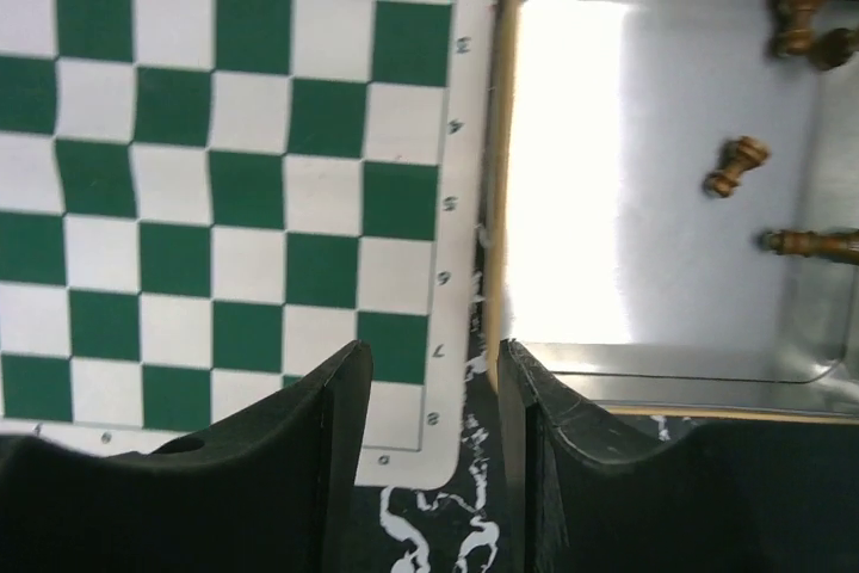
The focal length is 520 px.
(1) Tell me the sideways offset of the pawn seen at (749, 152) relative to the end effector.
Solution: 14.1 centimetres to the right
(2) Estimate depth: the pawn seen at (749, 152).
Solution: 23.1 centimetres
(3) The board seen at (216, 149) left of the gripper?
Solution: Yes
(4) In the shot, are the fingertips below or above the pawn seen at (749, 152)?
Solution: Below
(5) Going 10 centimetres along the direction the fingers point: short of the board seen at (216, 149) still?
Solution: Yes
